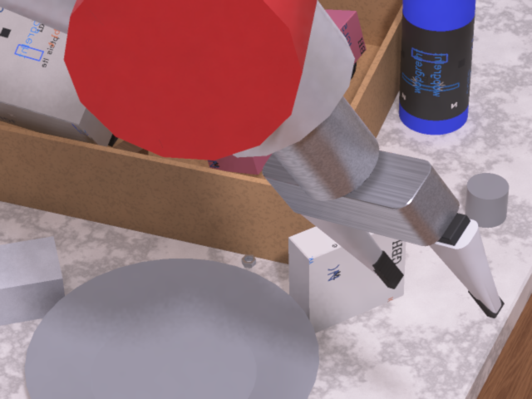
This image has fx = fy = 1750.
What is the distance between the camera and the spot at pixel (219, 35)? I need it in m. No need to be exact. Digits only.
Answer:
0.7
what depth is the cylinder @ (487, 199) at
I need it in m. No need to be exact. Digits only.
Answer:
1.3
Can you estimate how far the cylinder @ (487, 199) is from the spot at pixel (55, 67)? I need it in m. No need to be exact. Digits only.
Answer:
0.3
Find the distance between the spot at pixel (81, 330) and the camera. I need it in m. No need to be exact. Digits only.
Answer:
1.3
